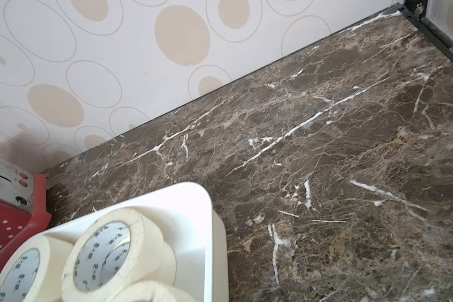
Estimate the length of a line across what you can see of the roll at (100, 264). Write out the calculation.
Actual span ≈ 12.6 cm
Endpoints: (61, 281), (163, 238)
Span in the image = √((163 − 61)² + (281 − 238)²) = 111 px
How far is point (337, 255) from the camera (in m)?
0.271
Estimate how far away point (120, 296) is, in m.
0.249
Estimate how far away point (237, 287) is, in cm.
29.4
